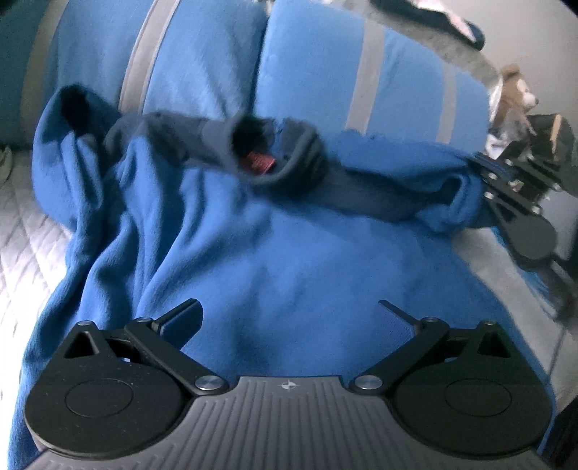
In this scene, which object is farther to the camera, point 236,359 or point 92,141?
point 92,141

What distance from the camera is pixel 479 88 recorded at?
0.468 meters

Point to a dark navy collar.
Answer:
[285, 159]

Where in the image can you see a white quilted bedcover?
(25, 231)

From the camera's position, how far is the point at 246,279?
0.735ft

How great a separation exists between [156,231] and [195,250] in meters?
0.040

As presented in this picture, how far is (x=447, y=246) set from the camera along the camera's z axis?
0.350 metres

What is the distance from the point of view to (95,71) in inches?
10.64

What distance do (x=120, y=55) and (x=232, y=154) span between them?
277 millimetres

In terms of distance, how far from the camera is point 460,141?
501mm

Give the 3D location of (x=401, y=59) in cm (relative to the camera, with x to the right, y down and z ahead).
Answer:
(22.3, -36.1, 40.3)

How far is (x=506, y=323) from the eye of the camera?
0.820 feet

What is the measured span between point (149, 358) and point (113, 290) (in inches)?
5.07

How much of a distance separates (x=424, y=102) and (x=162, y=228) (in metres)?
0.527

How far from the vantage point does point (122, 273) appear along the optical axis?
185 mm

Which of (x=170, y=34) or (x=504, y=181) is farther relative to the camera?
(x=170, y=34)

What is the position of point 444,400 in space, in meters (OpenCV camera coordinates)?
(0.038, 0.038, 0.049)

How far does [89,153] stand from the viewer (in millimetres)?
207

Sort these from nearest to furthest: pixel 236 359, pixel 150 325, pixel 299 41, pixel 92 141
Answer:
pixel 150 325, pixel 236 359, pixel 92 141, pixel 299 41
